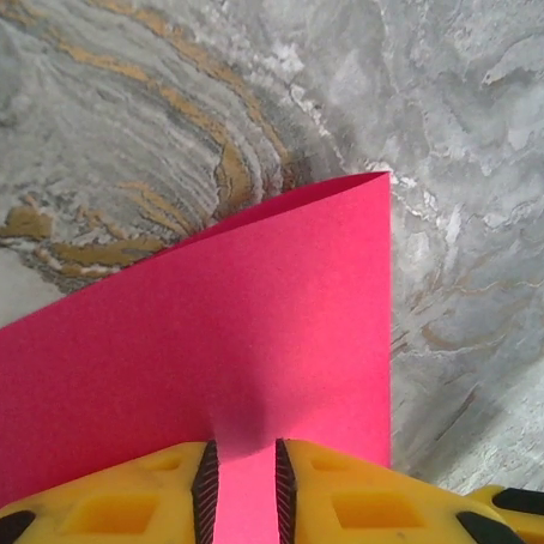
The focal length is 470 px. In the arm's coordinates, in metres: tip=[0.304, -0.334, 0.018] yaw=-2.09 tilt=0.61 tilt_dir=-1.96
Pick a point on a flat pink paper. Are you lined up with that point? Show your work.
Flat pink paper: pixel (209, 348)
Where the gripper would land if lowered straight down: (238, 458)
Error right in the picture ≈ -0.006 m
Error up in the picture ≈ 0.027 m
Picture right, in the arm's axes = (cos(yaw), sin(yaw)) = (cos(-2.09), sin(-2.09)) = (-0.496, -0.868)
Picture up, in the arm's axes = (-sin(yaw), cos(yaw)) = (0.868, -0.496)
Move = error right × picture right + error up × picture up = -0.006 × (-0.496, -0.868) + 0.027 × (0.868, -0.496) = (0.026, -0.008) m
New position = tip + move = (0.304, -0.334) + (0.026, -0.008) = (0.330, -0.342) m
Distance to move = √(0.026² + (-0.008)²) = 0.027 m
Lined up (within 0.02 m)? 0.027 ≥ 0.02, so no
